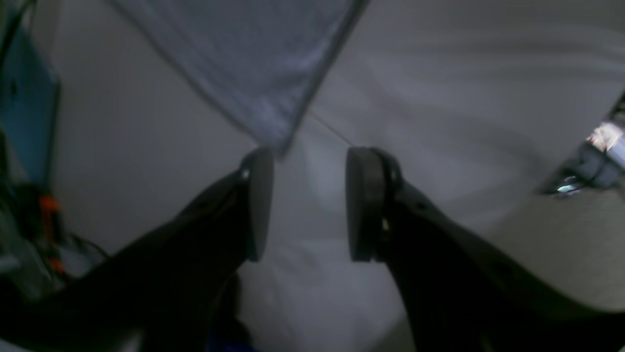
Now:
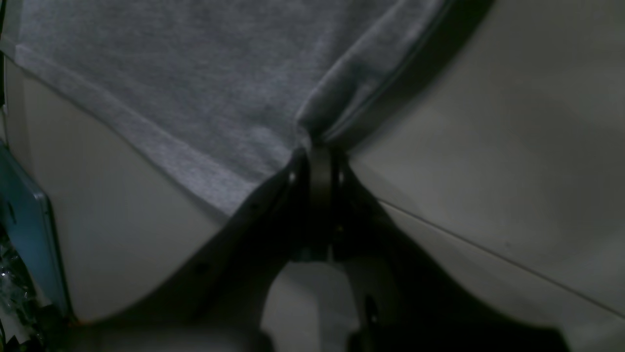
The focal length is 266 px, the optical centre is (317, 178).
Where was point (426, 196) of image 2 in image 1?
[333, 114]
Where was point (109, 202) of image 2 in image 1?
[157, 92]
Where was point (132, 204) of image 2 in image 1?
[175, 96]
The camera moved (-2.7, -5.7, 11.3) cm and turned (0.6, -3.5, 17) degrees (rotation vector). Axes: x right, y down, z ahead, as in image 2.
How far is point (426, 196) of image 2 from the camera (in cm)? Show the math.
Match in image 1: (333, 114)
Lens distortion: small
Without the rotation = (333, 114) rotated by (-0.6, 3.5, -17) degrees = (330, 112)
Shift in x = 330 - 426 = -96 px
Pixels from centre = 330 - 317 = 13 px
Depth = (focal length × move right - pixels from centre × move ahead) / shift = (266 × (-2.7) - 13 × 11.3) / (-96) = (-718.2 - 146.9) / (-96) = -865.1 / (-96) = 9.0 cm
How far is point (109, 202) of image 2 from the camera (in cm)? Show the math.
Match in image 1: (157, 92)
Lens distortion: small
Without the rotation = (157, 92) rotated by (-0.6, 3.5, -17) degrees = (162, 144)
Shift in y = 144 - 202 = -58 px
Pixels from centre = 144 - 178 = -34 px
Depth = (focal length × move down - pixels from centre × move ahead) / shift = (266 × (-5.7) - (-34) × 11.3) / (-58) = (-1516.2 - (-384.2)) / (-58) = -1132 / (-58) = 19.5 cm
